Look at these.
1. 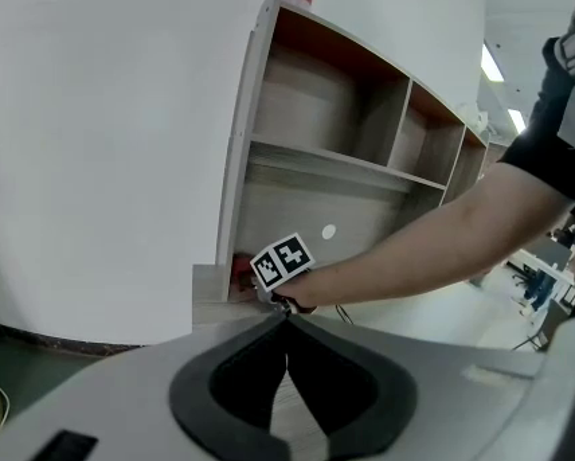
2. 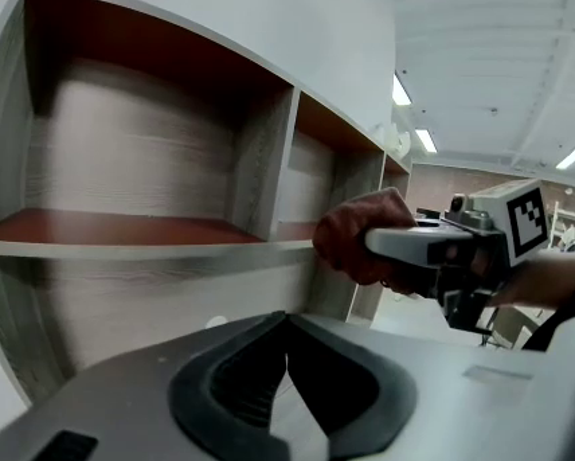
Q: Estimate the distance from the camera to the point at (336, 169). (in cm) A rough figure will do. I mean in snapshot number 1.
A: Depth: 51 cm.
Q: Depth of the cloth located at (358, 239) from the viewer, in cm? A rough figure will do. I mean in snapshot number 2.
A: Roughly 19 cm.
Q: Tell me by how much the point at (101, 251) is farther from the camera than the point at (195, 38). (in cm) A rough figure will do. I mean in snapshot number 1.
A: About 12 cm further away.
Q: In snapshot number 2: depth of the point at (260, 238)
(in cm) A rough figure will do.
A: I'd estimate 28 cm.
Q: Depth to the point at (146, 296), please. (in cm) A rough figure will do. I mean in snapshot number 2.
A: It's roughly 29 cm from the lens.
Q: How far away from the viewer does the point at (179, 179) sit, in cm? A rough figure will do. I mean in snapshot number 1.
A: 39 cm or so.
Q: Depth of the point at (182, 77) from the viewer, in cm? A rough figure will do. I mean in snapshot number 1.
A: The point at (182, 77) sits about 30 cm away.
